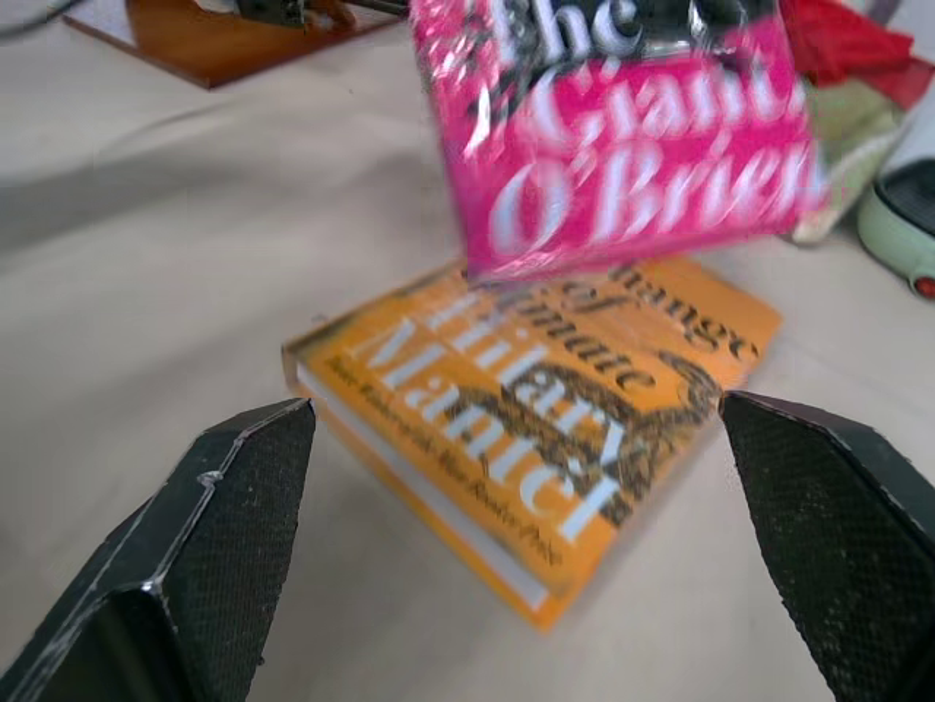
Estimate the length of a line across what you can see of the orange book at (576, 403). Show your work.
True span ≈ 15.2 cm
Edges: (423, 278), (665, 476)
Span in pixels = √((665 − 423)² + (476 − 278)²) = 313 px
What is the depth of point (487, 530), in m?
0.213
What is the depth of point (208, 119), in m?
0.425
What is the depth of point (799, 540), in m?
0.077
